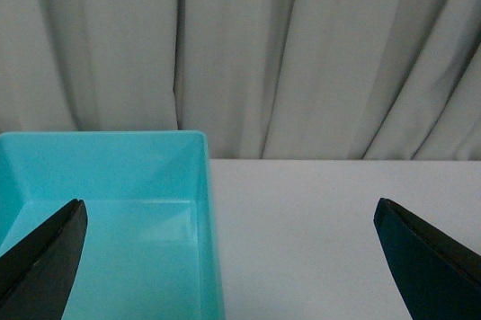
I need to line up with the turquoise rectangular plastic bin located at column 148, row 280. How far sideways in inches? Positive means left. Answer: 2.1
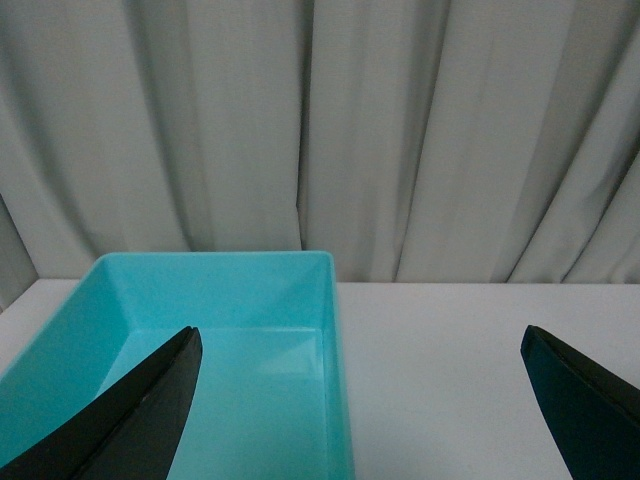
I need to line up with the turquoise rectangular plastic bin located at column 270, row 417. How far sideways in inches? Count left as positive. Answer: 2.1
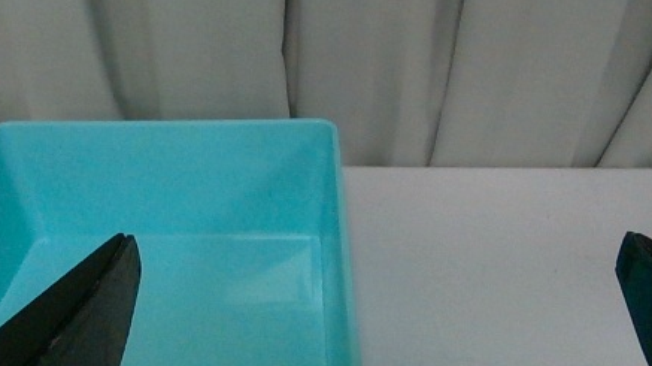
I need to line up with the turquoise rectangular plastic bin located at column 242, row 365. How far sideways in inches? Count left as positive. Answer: 2.1
